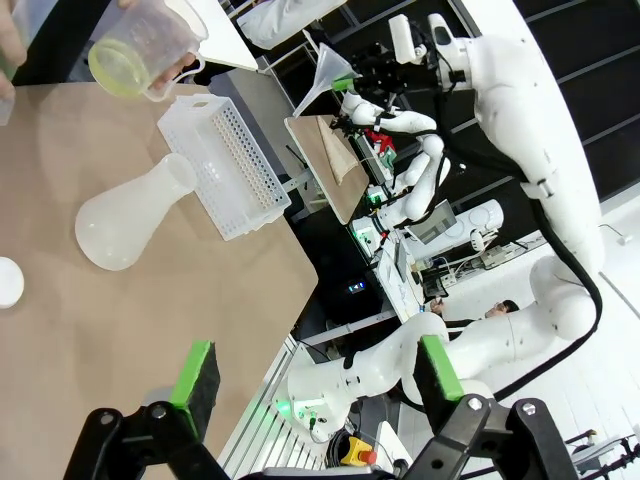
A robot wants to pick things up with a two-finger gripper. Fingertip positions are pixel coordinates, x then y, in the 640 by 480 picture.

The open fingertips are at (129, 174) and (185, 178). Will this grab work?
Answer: Yes

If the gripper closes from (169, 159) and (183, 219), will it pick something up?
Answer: Yes

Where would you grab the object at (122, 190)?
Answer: [[134, 159], [186, 218]]

